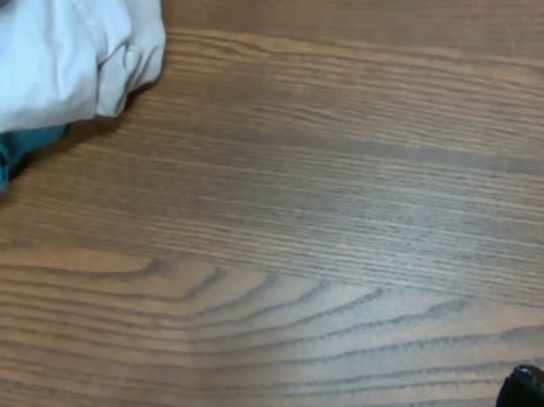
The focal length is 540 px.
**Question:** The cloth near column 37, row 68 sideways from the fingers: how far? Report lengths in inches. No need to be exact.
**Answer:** left by 4 in

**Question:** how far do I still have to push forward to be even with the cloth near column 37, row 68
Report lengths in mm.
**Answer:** 217 mm

